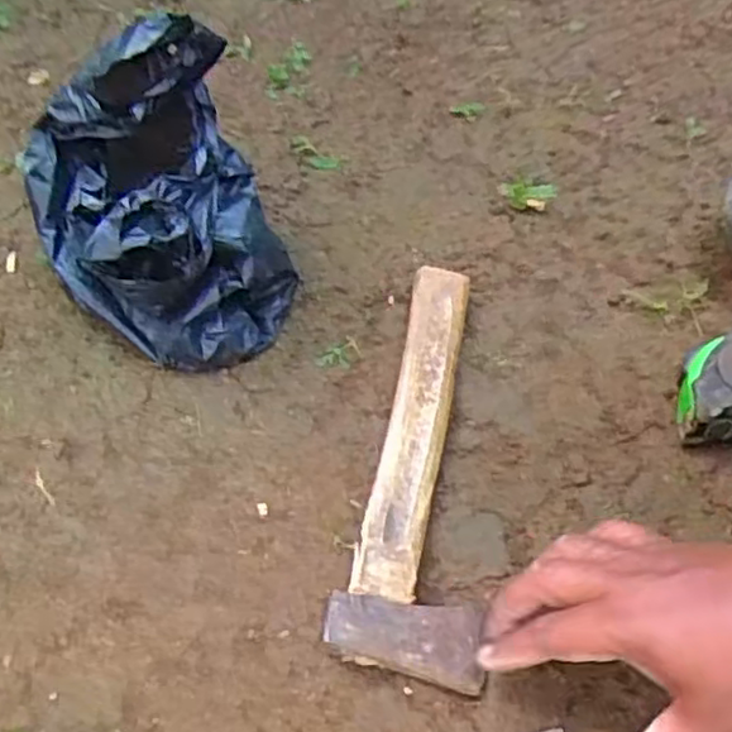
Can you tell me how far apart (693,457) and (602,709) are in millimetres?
169

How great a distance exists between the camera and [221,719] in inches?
17.03

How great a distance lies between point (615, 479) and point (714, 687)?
0.165 m

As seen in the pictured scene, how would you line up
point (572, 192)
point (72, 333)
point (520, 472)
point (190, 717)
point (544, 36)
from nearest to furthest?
point (190, 717) → point (520, 472) → point (72, 333) → point (572, 192) → point (544, 36)

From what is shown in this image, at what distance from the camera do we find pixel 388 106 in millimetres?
722

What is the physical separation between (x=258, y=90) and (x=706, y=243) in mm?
403

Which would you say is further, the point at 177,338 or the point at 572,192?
the point at 572,192

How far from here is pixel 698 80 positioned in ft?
2.380

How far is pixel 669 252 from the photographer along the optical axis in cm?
61.3

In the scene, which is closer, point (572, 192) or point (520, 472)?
point (520, 472)

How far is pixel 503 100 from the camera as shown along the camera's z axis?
71.8 cm

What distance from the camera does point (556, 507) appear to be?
50.1cm

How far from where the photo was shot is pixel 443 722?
17.14 inches

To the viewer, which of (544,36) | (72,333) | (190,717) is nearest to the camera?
(190,717)

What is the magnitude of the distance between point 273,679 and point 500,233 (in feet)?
1.181

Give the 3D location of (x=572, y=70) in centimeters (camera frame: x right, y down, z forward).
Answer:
(17.9, -25.8, 73.8)

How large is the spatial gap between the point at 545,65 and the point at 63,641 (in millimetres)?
604

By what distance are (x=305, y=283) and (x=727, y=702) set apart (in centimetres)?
37.8

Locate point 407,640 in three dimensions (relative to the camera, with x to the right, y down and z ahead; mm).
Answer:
(22, 148, 443)

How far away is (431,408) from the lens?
1.733 ft

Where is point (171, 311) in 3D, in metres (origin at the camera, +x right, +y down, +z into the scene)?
(-0.124, -0.035, 0.528)

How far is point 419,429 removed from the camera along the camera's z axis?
516 millimetres

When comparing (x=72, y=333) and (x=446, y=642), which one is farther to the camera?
(x=72, y=333)
